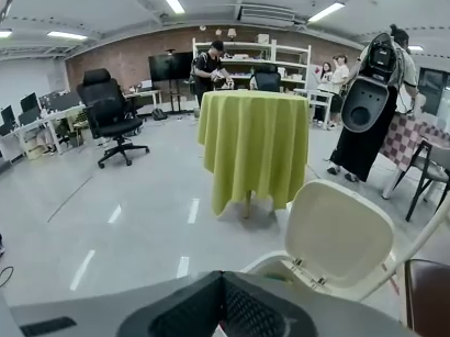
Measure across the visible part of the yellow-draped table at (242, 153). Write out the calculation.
True size ≈ 58.4 cm
Opposite edges: (202, 153), (307, 153)
Apparent size = 307 − 202 = 105 px
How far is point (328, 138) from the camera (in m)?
2.745
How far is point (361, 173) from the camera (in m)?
1.312
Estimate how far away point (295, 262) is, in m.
0.360
